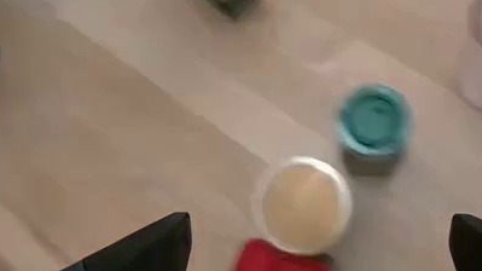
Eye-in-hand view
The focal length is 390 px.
Operator: Rotating the image by a half turn, which half holds the green-lidded spice jar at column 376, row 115, right or left?
Robot: left
Operator: Hit the green-lidded spice jar sideways toward the farthest side edge of the frame. Which way is that, right or left?
Robot: left
